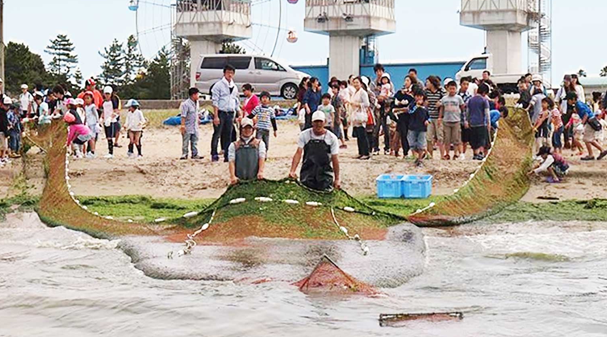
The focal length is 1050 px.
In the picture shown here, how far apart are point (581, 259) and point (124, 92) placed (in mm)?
61465

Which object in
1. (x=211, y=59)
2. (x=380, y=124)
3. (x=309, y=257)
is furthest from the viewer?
(x=211, y=59)

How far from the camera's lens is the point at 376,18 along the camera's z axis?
216 ft

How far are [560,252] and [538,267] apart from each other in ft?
3.42

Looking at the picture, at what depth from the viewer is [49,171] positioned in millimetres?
16717

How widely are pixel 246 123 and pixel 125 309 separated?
5.79 meters

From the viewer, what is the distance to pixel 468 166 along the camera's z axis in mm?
19760

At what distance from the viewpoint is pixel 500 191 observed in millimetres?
17088

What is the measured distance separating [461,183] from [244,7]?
5337 cm

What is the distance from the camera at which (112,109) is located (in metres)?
24.7

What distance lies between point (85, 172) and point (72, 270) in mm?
8669

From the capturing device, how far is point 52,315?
1004 centimetres

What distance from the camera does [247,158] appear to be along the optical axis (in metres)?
15.6

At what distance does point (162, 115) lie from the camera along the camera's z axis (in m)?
39.2

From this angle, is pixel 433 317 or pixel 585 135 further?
pixel 585 135

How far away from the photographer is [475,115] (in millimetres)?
19991

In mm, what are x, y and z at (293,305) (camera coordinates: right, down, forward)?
(-95, 1302, 10004)

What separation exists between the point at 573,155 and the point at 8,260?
12.5 meters

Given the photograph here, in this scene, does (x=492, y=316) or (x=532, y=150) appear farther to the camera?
(x=532, y=150)

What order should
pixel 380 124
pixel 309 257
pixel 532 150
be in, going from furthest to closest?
pixel 380 124
pixel 532 150
pixel 309 257

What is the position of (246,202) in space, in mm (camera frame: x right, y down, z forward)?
(-724, 425, 13256)

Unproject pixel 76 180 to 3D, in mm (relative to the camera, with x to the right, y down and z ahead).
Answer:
(-4375, 239, 20235)

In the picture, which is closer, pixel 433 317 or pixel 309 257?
pixel 433 317
